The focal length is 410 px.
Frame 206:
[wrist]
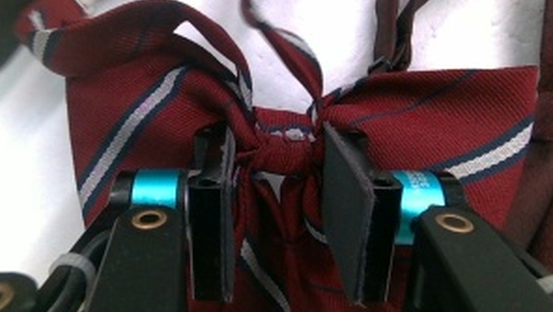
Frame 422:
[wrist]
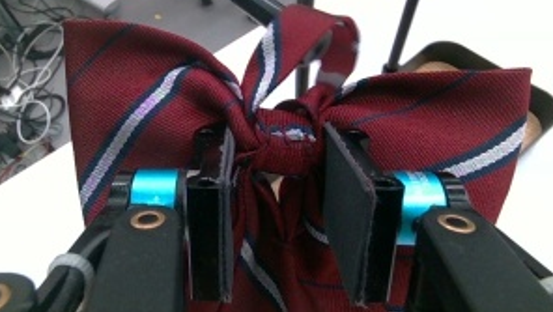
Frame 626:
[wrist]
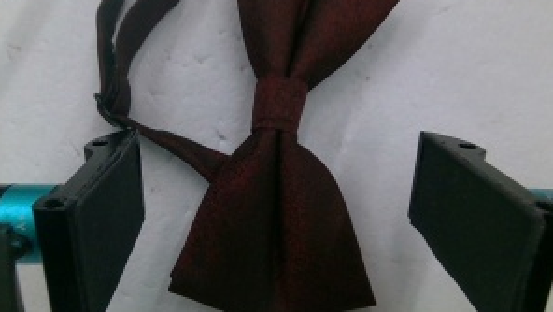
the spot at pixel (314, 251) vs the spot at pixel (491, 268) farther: The spot at pixel (314, 251)
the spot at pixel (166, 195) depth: 13.2 cm
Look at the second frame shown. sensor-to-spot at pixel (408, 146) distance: 9.4 cm
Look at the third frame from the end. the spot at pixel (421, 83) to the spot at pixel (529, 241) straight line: 6.3 cm
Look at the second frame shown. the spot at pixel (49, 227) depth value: 29.6 cm
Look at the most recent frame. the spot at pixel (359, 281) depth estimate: 12.0 cm
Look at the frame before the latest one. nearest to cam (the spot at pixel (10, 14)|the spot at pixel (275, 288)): The spot at pixel (275, 288)
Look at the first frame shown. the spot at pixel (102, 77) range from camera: 8.8 cm
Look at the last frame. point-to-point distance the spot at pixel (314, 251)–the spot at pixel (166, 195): 5.1 cm
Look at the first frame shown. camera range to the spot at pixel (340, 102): 10.3 cm
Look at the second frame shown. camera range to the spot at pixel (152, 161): 9.4 cm
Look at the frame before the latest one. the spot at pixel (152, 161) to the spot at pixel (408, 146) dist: 5.9 cm
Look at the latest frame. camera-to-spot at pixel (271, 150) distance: 11.5 cm
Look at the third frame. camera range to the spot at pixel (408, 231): 13.2 cm
